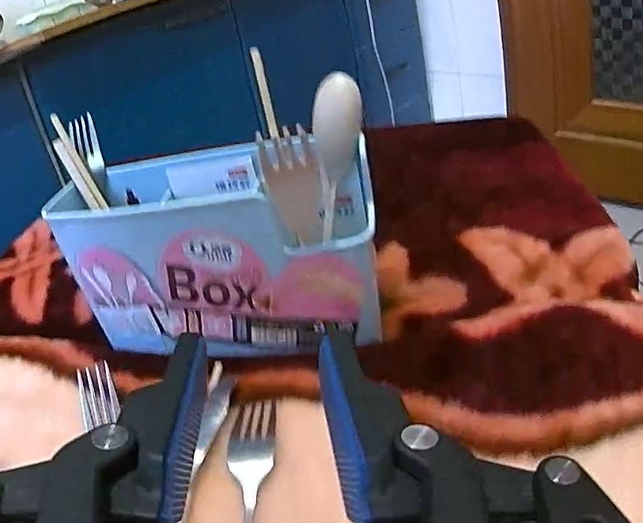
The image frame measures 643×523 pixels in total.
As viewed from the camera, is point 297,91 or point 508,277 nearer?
point 508,277

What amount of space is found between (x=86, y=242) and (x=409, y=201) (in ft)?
0.84

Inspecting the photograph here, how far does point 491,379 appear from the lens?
0.24 m

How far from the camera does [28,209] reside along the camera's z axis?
0.72 meters

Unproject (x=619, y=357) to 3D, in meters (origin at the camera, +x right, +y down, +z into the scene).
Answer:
(0.166, 0.055, 0.229)

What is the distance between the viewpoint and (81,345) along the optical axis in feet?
1.02

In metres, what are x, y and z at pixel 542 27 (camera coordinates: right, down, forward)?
(0.638, -0.630, 1.144)

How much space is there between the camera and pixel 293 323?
0.27m

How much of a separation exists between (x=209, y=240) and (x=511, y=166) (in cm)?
30.0

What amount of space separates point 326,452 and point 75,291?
0.27 meters

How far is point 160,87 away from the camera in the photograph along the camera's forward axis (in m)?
0.84

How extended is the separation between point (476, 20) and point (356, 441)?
1556 mm

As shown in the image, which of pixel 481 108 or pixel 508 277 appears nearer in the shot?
pixel 508 277

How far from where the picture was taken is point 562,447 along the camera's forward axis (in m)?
0.20

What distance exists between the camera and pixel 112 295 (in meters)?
0.28

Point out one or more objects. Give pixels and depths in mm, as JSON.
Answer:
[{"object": "pale spoon", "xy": [335, 126], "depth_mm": 260}, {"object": "knife", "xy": [215, 422], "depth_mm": 243}, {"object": "light blue utensil box", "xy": [227, 260], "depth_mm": 250}, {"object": "wooden fork", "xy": [290, 181], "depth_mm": 218}, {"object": "metal fork", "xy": [251, 466], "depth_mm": 218}]

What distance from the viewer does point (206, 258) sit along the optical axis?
0.820 feet

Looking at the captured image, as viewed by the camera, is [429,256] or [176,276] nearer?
[176,276]
